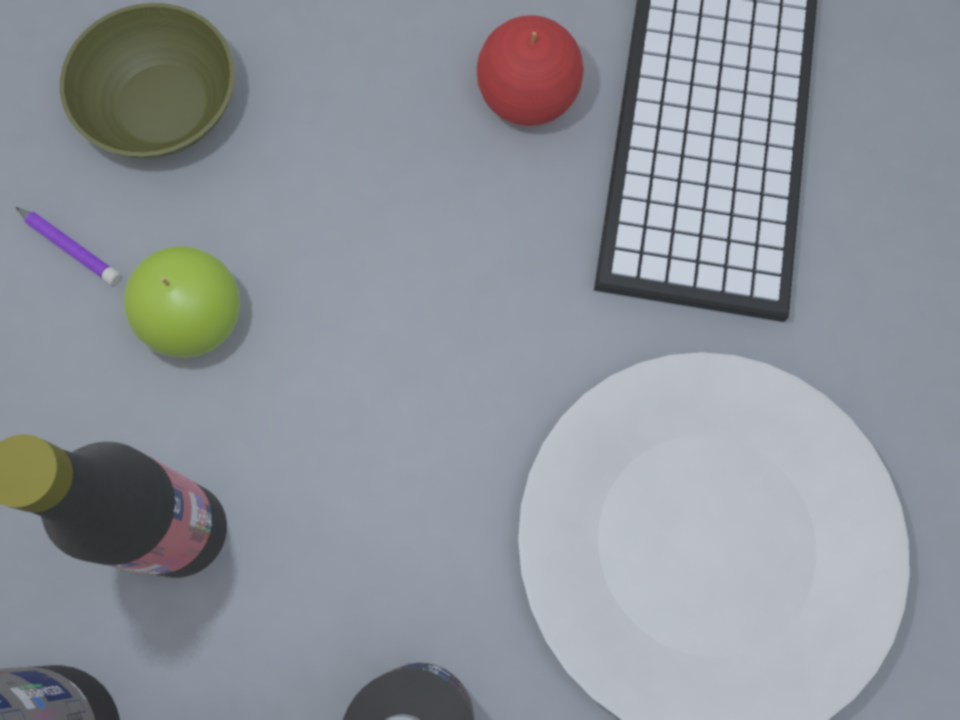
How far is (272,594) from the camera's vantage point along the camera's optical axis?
610mm

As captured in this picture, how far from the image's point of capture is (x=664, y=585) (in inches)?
24.06

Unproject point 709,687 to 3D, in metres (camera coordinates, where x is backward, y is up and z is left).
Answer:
(-0.589, -0.197, -0.138)

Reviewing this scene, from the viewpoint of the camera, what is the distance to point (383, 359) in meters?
0.652

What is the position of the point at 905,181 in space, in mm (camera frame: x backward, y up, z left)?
(-693, 126, -301)

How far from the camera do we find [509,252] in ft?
2.212

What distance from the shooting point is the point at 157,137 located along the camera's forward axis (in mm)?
690

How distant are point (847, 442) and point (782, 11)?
31.8cm

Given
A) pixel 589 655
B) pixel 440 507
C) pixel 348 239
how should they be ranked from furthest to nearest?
pixel 348 239 > pixel 440 507 > pixel 589 655

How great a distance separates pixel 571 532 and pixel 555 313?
0.485ft

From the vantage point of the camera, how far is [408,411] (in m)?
0.643

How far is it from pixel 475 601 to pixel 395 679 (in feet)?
0.465

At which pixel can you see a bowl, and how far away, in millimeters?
[147, 80], 702 millimeters

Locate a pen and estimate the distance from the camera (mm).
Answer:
(70, 246), 661 mm

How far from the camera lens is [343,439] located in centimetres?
63.7

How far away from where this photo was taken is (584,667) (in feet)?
1.912

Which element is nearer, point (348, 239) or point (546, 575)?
point (546, 575)

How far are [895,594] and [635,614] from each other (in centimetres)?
15.7
